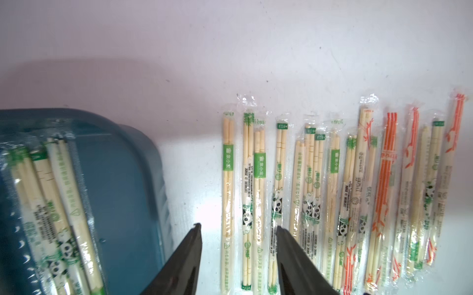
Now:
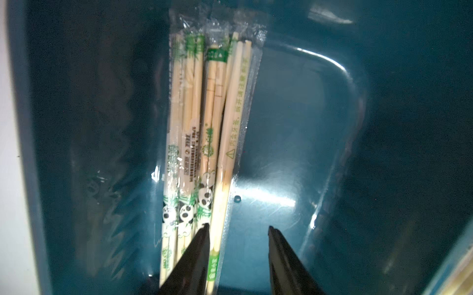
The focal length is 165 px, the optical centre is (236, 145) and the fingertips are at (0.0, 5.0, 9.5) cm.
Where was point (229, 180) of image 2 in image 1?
[86, 230]
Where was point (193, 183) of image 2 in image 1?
[54, 243]
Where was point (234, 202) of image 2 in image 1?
[101, 243]
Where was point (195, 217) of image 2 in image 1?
[67, 267]
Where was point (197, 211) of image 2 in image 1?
[65, 262]
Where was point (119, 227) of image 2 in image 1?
out of view
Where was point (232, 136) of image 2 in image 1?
[71, 201]
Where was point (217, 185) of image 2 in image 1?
[77, 237]
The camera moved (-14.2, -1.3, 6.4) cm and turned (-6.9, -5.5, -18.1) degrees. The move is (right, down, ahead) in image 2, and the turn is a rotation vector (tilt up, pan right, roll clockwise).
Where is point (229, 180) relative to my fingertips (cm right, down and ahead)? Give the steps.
In image 1: (86, 230)
Lens distortion: small
With the camera's turn undone = (86, 230) rotated by (6.9, 5.5, 18.1) degrees = (103, 159)
Disparity in x = 103 - 229 = -126 px
Pixels from centre = 103 - 236 = -133 px
Depth = (focal length * move right - pixels from centre * move ahead) / disparity = (165 * (-14.2) - (-133) * 6.4) / (-126) = (-2343 - (-851.2)) / (-126) = -1491.8 / (-126) = 11.8 cm
Right of the camera: about -0.5 cm
Down from the camera: about 2.3 cm
Offset = (right, down, depth) - fingertips = (-0.5, 2.3, 11.8) - (0.0, 5.0, 9.5) = (-0.5, -2.7, 2.3) cm
Would the fingertips close on that exact spot? no
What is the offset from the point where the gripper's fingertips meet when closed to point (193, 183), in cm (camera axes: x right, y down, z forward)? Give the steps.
In image 1: (54, 243)
Lens distortion: small
With the camera's turn undone = (54, 243) rotated by (6.9, 5.5, 18.1) degrees = (77, 161)
Disparity in x = 77 - 193 = -116 px
Pixels from centre = 77 - 236 = -159 px
Depth = (focal length * move right - pixels from centre * move ahead) / disparity = (165 * (-14.2) - (-159) * 6.4) / (-116) = (-2343 - (-1017.6)) / (-116) = -1325.4 / (-116) = 11.4 cm
Right of the camera = (x - centre x) * depth / focal length = (193 - 236) * 11.4 / 165 = -3.0 cm
Down from the camera = (y - centre y) * depth / focal length = (183 - 145) * 11.4 / 165 = 2.6 cm
Offset = (right, down, depth) - fingertips = (-3.0, 2.6, 11.4) - (0.0, 5.0, 9.5) = (-3.0, -2.4, 1.9) cm
Would the fingertips close on that exact spot? no
